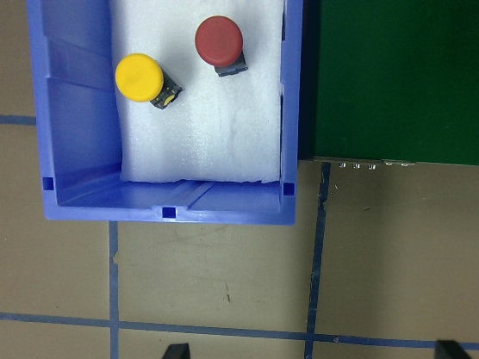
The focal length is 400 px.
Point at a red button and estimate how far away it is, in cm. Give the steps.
Location: (217, 40)
Edges: (195, 42), (242, 42)
Span in the image = 242 - 195 = 47 px
True span ≈ 3.8 cm
Distance from the camera = focal length × true span / span in the image = 400 × 3.8 / 47 = 32.3 cm
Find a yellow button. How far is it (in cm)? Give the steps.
Location: (139, 77)
Edges: (127, 98), (161, 67)
Span in the image = √((161 - 127)² + (98 - 67)²) = 46 px
True span ≈ 3.8 cm
Distance from the camera = focal length × true span / span in the image = 400 × 3.8 / 46 = 33.0 cm
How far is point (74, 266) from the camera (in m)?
0.477
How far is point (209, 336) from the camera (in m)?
0.494
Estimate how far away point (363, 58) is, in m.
0.359
